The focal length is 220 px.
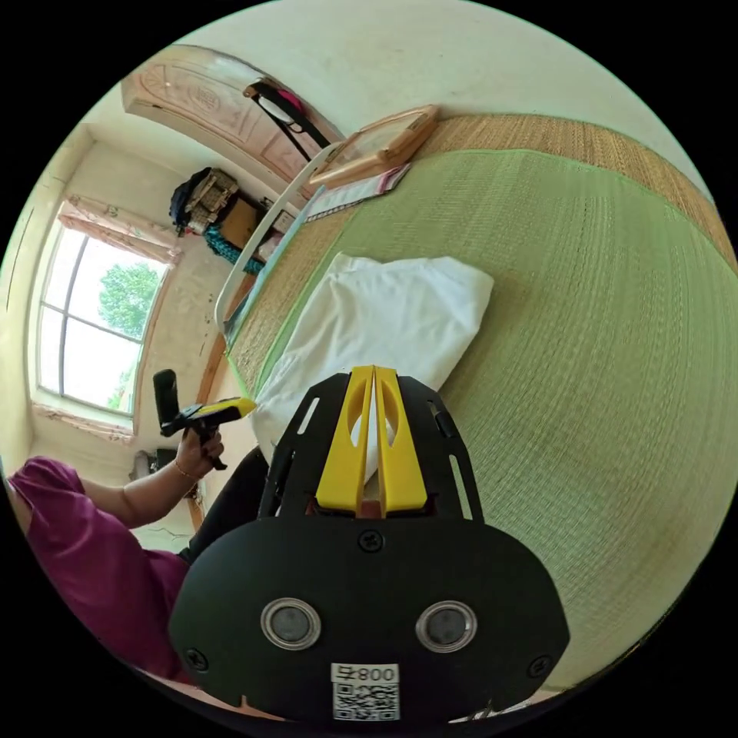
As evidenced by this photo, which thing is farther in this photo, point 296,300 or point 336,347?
point 296,300

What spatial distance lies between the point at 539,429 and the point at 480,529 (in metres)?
0.18

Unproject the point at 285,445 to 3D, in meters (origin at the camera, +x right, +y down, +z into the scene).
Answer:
(-0.033, 0.026, 0.074)

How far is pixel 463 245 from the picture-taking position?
0.854 feet

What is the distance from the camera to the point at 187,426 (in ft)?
0.97

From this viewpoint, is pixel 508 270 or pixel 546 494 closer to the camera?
pixel 546 494

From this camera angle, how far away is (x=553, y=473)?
14.6cm

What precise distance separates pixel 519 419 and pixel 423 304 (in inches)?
7.01

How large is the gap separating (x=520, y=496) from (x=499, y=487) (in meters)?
0.02

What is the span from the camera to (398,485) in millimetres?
64

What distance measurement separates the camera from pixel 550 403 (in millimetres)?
165

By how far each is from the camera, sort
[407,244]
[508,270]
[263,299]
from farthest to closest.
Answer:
[263,299], [407,244], [508,270]

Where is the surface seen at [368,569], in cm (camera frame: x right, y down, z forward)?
(-0.1, 4.5, 3.9)

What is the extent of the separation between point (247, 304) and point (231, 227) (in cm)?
148.6

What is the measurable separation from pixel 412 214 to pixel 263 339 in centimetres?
44.8

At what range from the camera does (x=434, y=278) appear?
264 mm

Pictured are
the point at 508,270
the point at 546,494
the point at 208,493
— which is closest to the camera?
the point at 546,494

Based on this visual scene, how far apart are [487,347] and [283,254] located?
0.68 m

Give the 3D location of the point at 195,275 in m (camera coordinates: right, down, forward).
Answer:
(-1.979, -1.120, 1.775)

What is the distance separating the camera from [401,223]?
0.34 m

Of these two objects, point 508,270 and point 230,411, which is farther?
point 230,411

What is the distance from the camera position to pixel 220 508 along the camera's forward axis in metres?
0.38

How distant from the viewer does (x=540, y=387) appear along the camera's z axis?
0.577 feet
